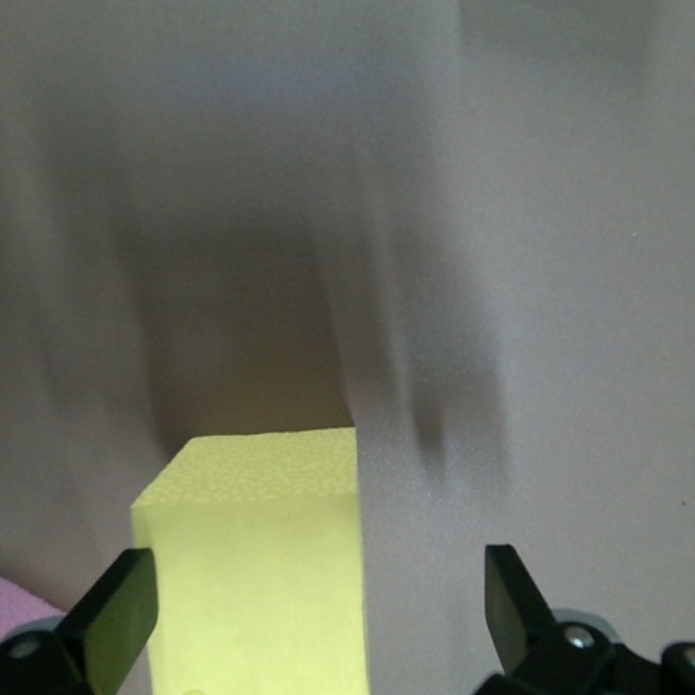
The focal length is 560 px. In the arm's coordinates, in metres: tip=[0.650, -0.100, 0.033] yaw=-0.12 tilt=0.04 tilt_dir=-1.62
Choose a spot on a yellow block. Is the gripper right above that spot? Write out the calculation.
Yellow block: pixel (252, 565)
Going straight down, the gripper lands at: (320, 553)
Gap right in the picture ~ -0.016 m
Gap up in the picture ~ 0.009 m (measured in the arm's xy plane; from this camera angle, the point appears below the landing spot)
Picture right, in the arm's axes = (cos(yaw), sin(yaw)) = (cos(-0.12), sin(-0.12)) = (0.993, -0.120)
Picture up, in the arm's axes = (-sin(yaw), cos(yaw)) = (0.120, 0.993)
Move = gap right * picture right + gap up * picture up = -0.016 * (0.993, -0.120) + 0.009 * (0.120, 0.993) = (-0.015, 0.011) m
New position = tip + move = (0.650, -0.100) + (-0.015, 0.011) = (0.635, -0.089) m
Distance to move = sqrt((-0.015)**2 + 0.011**2) = 0.019 m
Lined up (within 0.02 m)? 0.019 < 0.02, so yes
